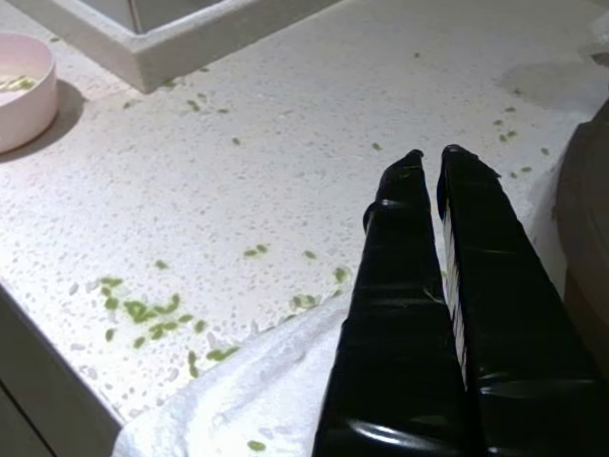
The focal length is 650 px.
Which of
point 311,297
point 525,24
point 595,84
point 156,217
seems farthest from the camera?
point 525,24

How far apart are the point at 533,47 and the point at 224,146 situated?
30.4cm

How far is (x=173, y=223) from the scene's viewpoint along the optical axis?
45.8 centimetres

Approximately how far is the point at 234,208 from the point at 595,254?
328 millimetres

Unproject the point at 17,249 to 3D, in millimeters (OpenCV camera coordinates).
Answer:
(-183, 13, 454)

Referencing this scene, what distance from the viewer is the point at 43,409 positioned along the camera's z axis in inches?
28.05

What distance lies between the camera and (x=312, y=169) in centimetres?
48.5

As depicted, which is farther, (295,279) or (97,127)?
(97,127)

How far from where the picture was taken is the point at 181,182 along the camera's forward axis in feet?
1.594

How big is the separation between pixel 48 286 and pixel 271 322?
0.144 m

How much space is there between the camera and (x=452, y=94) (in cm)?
54.1

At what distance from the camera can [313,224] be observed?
0.446 meters

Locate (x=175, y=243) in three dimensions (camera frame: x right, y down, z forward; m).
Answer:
(-0.082, 0.009, 0.444)

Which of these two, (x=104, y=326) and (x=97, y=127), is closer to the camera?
(x=104, y=326)

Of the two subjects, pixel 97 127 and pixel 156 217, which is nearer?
pixel 156 217

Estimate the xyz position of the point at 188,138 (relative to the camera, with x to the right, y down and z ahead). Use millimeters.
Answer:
(-87, -71, 522)

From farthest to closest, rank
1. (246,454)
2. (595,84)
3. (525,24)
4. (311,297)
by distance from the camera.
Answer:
(525,24)
(595,84)
(311,297)
(246,454)

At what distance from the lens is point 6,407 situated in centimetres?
68.9

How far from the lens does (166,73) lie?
0.572m

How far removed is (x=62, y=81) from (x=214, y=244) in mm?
249

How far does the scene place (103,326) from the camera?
1.322ft

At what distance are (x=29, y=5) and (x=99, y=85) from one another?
14.6 cm

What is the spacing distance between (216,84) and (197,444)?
329 mm
